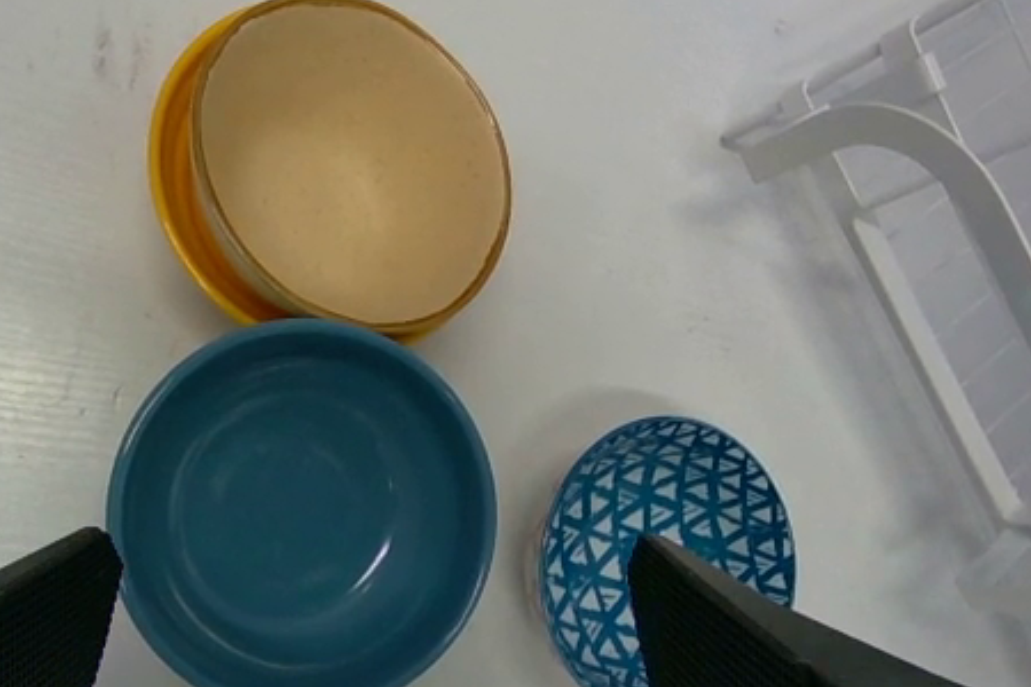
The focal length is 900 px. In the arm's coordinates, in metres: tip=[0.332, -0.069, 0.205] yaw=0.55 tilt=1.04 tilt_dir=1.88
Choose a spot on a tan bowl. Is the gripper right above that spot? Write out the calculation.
Tan bowl: pixel (349, 161)
Where the gripper would land: (213, 542)
Error right in the image ≈ 0.048 m
Error up in the image ≈ 0.144 m
Image right, in the arm's axes = (cos(yaw), sin(yaw)) = (cos(0.55), sin(0.55)) = (0.853, 0.523)
Image up, in the arm's axes = (-sin(yaw), cos(yaw)) = (-0.523, 0.853)
Move = error right · image right + error up · image up = 0.048 · (0.853, 0.523) + 0.144 · (-0.523, 0.853) = (-0.034, 0.148) m
Target = tip + move = (0.332, -0.069) + (-0.034, 0.148) = (0.298, 0.079) m
Length of the move = √((-0.034)² + 0.148²) = 0.152 m
Lined up (within 0.02 m)? 0.152 ≥ 0.02, so no
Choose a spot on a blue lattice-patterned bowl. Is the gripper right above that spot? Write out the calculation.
Blue lattice-patterned bowl: pixel (670, 477)
Where the gripper would land: (213, 542)
Error right in the image ≈ 0.192 m
Error up in the image ≈ 0.030 m
Image right, in the arm's axes = (cos(yaw), sin(yaw)) = (cos(0.55), sin(0.55)) = (0.853, 0.523)
Image up, in the arm's axes = (-sin(yaw), cos(yaw)) = (-0.523, 0.853)
Move = error right · image right + error up · image up = 0.192 · (0.853, 0.523) + 0.030 · (-0.523, 0.853) = (0.148, 0.126) m
Target = tip + move = (0.332, -0.069) + (0.148, 0.126) = (0.480, 0.057) m
Length of the move = √(0.148² + 0.126²) = 0.194 m
Lined up (within 0.02 m)? 0.194 ≥ 0.02, so no
